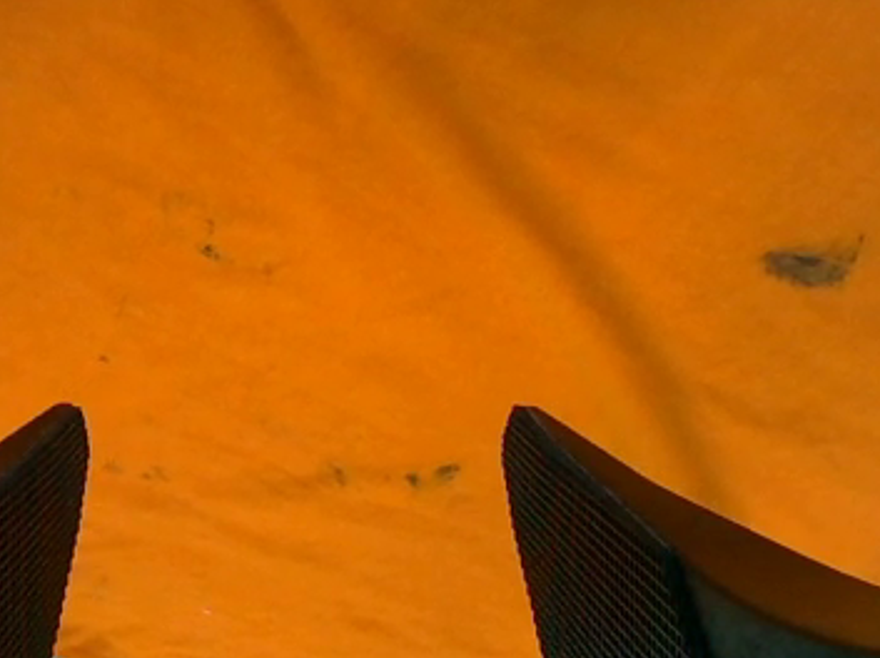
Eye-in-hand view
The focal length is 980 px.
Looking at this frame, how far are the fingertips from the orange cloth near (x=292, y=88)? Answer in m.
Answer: 0.090m
